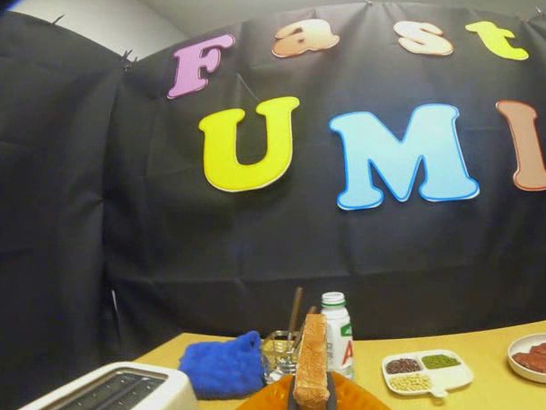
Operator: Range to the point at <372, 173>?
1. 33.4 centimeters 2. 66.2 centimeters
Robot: 2. 66.2 centimeters
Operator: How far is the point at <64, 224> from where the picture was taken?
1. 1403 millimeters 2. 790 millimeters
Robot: 2. 790 millimeters
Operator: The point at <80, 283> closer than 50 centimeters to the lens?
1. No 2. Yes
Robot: 1. No
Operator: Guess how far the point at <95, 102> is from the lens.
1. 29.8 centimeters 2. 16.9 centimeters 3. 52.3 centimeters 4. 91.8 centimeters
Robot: 4. 91.8 centimeters
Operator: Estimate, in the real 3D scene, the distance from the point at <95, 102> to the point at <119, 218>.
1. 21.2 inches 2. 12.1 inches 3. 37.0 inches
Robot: 1. 21.2 inches
